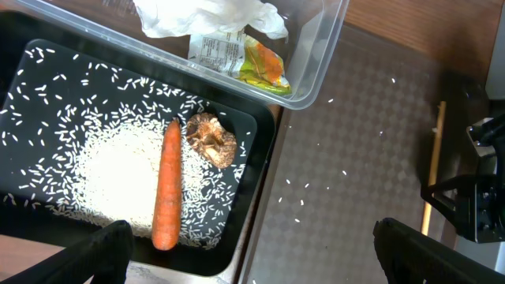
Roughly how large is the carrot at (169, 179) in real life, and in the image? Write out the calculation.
Real size ≈ 13.3 cm
Edges: (164, 250), (174, 121)
Size in pixels = √((174 − 164)² + (250 − 121)²) = 129 px
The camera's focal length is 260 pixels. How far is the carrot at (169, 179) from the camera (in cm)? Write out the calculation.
Depth = focal length × real size ÷ size in pixels = 260 × 13.3 ÷ 129 = 26.8 cm
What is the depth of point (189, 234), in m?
0.292
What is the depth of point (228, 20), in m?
0.247
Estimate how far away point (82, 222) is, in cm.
26.6
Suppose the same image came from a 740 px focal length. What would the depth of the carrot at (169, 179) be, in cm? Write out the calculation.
Depth = focal length × real size ÷ size in pixels = 740 × 13.3 ÷ 129 = 76.3 cm
